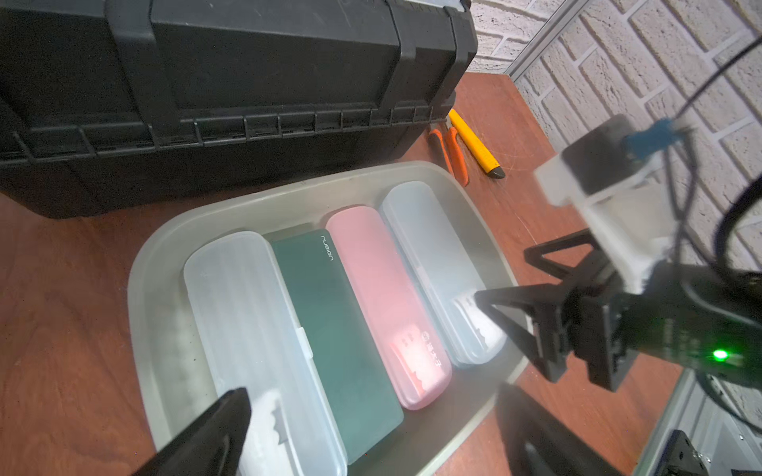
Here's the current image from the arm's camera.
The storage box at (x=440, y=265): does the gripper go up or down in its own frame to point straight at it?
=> down
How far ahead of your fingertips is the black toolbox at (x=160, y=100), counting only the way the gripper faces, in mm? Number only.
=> 120
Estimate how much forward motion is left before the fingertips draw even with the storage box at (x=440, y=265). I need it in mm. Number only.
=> 218
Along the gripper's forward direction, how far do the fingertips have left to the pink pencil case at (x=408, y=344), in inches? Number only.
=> 6.1
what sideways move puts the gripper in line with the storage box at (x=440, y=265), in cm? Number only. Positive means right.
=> 8.0
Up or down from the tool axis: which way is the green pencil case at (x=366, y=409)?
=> down
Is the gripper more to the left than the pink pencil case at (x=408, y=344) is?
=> Yes
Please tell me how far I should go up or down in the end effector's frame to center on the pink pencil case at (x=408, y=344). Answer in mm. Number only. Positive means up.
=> -138
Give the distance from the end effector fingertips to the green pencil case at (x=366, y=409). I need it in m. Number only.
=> 0.175
